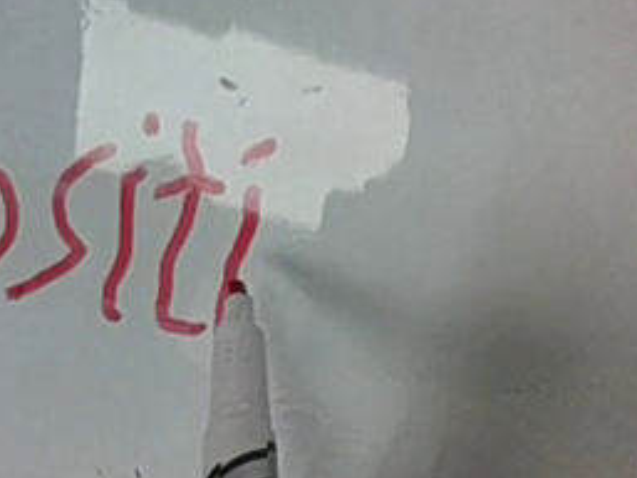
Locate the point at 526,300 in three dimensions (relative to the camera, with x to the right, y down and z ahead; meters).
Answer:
(0.037, 0.011, 0.150)

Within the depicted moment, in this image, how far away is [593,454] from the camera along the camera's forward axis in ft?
0.508

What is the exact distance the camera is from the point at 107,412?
170 mm

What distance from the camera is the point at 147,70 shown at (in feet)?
0.495

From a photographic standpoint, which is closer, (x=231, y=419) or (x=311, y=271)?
(x=231, y=419)

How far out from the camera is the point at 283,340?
16.0 centimetres

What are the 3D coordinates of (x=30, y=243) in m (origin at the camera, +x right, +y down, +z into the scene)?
(-0.057, 0.002, 0.164)

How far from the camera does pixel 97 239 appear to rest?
0.527 ft

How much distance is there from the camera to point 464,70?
14.2 centimetres

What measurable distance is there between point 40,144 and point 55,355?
44 mm

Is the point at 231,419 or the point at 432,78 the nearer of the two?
the point at 231,419

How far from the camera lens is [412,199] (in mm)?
149

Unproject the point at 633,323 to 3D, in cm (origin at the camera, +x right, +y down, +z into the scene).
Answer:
(5.7, 1.6, 14.8)

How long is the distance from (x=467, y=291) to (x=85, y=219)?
2.87 inches

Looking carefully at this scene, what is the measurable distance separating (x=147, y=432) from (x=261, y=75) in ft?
0.249

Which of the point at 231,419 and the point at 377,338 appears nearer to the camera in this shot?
the point at 231,419

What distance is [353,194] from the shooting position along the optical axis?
0.494 ft

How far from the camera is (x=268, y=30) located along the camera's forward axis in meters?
0.146

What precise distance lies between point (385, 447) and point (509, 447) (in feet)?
0.077

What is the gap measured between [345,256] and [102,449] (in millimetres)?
67

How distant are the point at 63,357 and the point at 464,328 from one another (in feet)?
0.262
